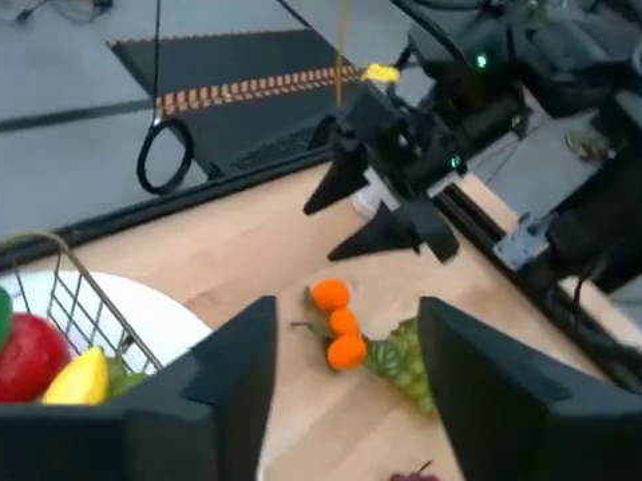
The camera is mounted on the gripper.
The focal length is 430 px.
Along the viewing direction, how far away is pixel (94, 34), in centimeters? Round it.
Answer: 207 centimetres
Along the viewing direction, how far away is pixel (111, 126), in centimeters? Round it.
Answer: 175 centimetres
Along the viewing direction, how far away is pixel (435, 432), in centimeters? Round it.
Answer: 50 centimetres
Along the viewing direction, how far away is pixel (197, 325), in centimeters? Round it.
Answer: 46 centimetres
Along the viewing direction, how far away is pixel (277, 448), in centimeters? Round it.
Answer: 42 centimetres
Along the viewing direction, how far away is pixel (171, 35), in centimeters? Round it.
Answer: 233 centimetres
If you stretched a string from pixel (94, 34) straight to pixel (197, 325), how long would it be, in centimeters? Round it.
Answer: 218 centimetres
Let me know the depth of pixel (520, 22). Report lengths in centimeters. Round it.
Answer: 30 centimetres
